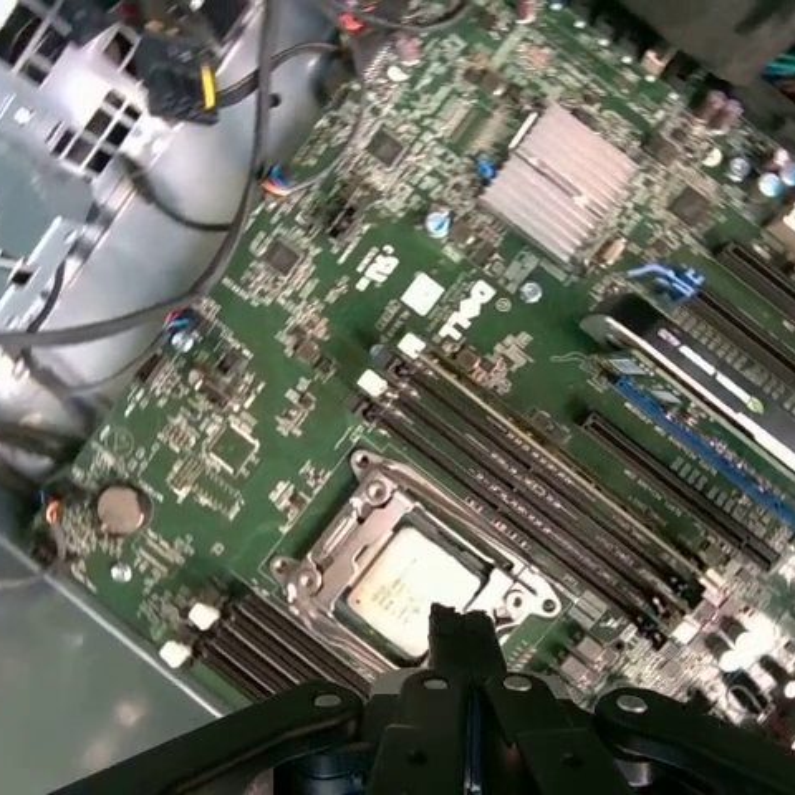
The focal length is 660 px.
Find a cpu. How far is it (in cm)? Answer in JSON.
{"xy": [413, 590], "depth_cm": 26.4}
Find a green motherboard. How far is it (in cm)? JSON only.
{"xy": [313, 332], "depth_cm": 26.8}
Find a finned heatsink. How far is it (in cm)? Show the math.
Location: (558, 174)
Edge pixels: (526, 232), (598, 135)
Size in pixels = sqrt((598 - 526)**2 + (232 - 135)**2) = 121 px
Real size ~ 4.4 cm
Distance = focal length * real size / size in pixels = 660 * 4.4 / 121 = 24.0 cm
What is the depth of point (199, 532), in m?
0.278
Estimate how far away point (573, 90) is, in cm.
25.3
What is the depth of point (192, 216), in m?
0.283
